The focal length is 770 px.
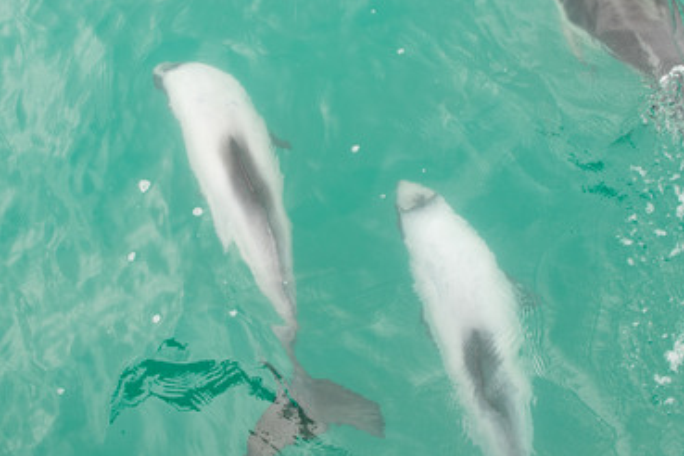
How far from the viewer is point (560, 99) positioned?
7220 mm

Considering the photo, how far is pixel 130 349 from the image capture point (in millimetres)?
6678

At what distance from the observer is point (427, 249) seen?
671 cm

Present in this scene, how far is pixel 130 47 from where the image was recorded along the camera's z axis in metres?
8.23

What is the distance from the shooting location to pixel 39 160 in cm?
762

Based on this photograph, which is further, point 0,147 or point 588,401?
point 0,147

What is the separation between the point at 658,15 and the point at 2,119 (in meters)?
6.51

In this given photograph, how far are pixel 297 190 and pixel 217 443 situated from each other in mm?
2379

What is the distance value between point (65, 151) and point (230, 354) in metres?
2.82

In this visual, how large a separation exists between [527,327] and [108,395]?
358 cm

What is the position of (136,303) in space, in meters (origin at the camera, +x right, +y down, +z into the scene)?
(-1.84, 0.67, 6.86)

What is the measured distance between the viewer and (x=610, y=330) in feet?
20.3

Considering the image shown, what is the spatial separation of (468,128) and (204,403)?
3483mm

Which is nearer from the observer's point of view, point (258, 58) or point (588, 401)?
point (588, 401)

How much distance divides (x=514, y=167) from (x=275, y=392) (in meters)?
2.98

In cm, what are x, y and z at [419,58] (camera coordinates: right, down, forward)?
(78, -169, 764)

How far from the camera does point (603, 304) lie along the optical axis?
20.7 ft

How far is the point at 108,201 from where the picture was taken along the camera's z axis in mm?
7359

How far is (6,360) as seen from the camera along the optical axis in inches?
267

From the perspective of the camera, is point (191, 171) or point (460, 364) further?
point (191, 171)

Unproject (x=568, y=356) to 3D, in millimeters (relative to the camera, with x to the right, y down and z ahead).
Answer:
(1823, 1038, 6186)
